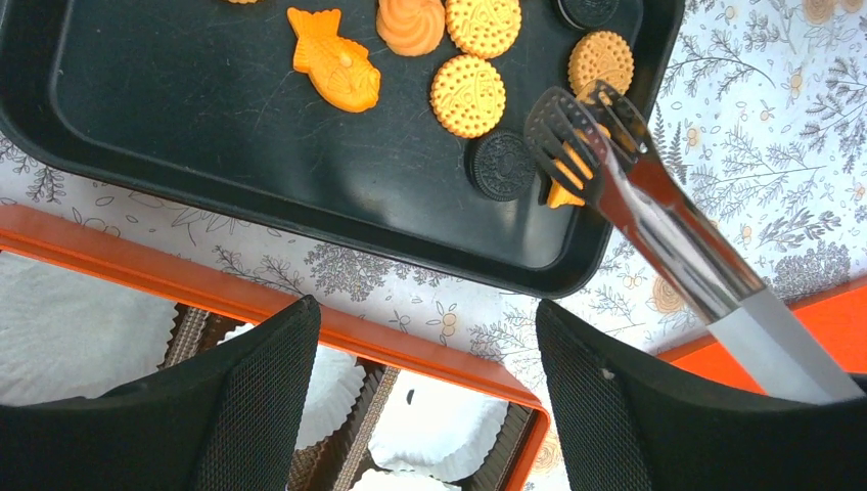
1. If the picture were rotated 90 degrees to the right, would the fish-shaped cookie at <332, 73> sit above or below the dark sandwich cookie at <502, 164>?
above
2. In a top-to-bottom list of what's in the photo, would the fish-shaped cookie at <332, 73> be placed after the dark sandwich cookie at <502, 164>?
no
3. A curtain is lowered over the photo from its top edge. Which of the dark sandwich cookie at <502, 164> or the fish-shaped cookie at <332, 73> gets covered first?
the fish-shaped cookie
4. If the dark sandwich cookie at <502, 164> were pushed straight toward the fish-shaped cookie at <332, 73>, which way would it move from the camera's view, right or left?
left
